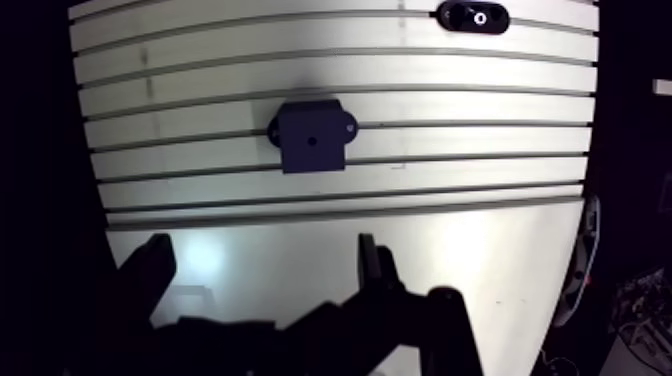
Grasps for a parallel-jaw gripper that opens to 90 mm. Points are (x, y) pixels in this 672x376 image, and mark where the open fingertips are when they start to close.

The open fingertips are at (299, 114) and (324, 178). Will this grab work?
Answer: No

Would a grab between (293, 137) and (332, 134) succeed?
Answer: No

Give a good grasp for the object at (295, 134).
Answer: [[275, 136], [349, 133]]

